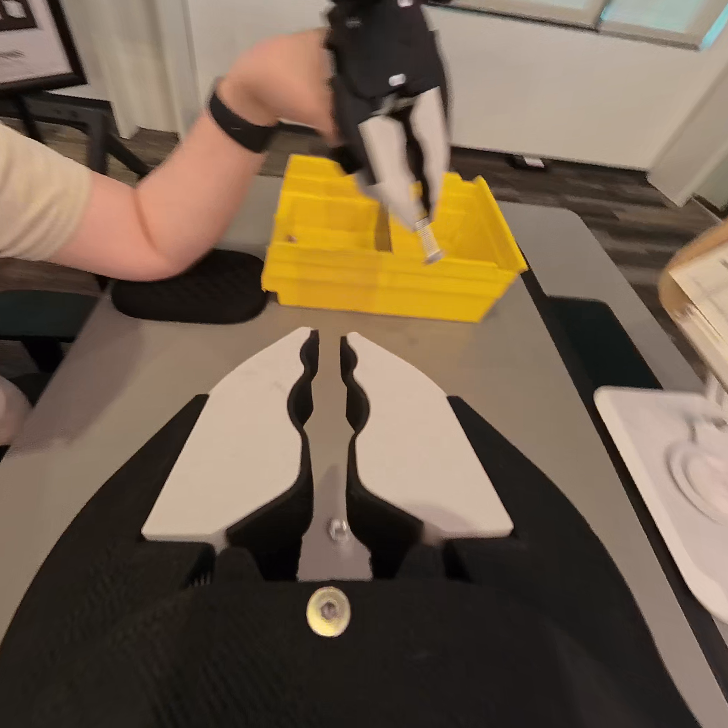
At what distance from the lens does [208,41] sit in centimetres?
211.3

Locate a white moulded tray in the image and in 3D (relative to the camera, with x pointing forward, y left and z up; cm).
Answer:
(680,509), at (38.4, -29.9, -13.8)

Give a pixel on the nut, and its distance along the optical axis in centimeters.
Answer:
[337,528], 31.6 centimeters

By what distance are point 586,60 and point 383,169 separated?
3060 mm

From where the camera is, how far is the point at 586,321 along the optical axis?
547 millimetres

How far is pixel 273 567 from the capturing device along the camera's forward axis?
0.951 ft

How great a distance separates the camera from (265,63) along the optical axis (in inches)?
10.46

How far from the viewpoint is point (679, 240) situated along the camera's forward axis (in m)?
2.420

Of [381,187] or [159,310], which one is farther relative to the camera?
[159,310]

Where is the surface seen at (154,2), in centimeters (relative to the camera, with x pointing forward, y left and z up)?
(181.0, 111.2, 191.2)

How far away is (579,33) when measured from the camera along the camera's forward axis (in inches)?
89.20

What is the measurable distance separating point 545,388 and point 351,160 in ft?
1.105

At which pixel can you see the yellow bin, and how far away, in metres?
[380,290], 0.447 metres

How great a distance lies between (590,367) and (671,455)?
0.121 meters

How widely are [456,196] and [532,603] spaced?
59.1 cm

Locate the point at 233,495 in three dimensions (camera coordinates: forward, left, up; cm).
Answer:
(6.9, 2.5, -2.5)

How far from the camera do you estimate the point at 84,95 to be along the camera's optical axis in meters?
2.213

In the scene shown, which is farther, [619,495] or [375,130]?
[619,495]

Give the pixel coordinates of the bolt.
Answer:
[430,244]

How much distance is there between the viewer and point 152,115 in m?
2.193

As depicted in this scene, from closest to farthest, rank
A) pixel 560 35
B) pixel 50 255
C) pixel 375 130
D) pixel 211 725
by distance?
pixel 211 725, pixel 375 130, pixel 50 255, pixel 560 35
